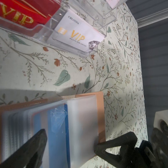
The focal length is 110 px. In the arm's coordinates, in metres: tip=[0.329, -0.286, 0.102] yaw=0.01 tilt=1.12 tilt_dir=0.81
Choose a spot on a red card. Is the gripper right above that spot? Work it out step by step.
Red card: at (16, 12)
Going straight down, the gripper lands at: (54, 126)
Gap right in the picture ≈ -0.058 m
Gap up in the picture ≈ 0.109 m
Picture right, in the arm's axes = (cos(yaw), sin(yaw)) = (cos(0.01), sin(0.01)) = (1.000, 0.010)
Picture up, in the arm's axes = (-sin(yaw), cos(yaw)) = (-0.010, 1.000)
Move = gap right × picture right + gap up × picture up = -0.058 × (1.000, 0.010) + 0.109 × (-0.010, 1.000) = (-0.059, 0.108) m
Goal = tip + move = (0.329, -0.286) + (-0.059, 0.108) = (0.270, -0.178) m
Length of the move = √((-0.059)² + 0.108²) = 0.123 m
Lined up (within 0.02 m)? 0.123 ≥ 0.02, so no
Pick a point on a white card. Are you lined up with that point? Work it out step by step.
White card: at (76, 32)
Going straight down, the gripper lands at: (54, 126)
Gap right in the picture ≈ 0.013 m
Gap up in the picture ≈ 0.123 m
Picture right, in the arm's axes = (cos(yaw), sin(yaw)) = (cos(0.01), sin(0.01)) = (1.000, 0.010)
Picture up, in the arm's axes = (-sin(yaw), cos(yaw)) = (-0.010, 1.000)
Move = gap right × picture right + gap up × picture up = 0.013 × (1.000, 0.010) + 0.123 × (-0.010, 1.000) = (0.012, 0.123) m
Goal = tip + move = (0.329, -0.286) + (0.012, 0.123) = (0.341, -0.163) m
Length of the move = √(0.012² + 0.123²) = 0.124 m
Lined up (within 0.02 m)? 0.124 ≥ 0.02, so no
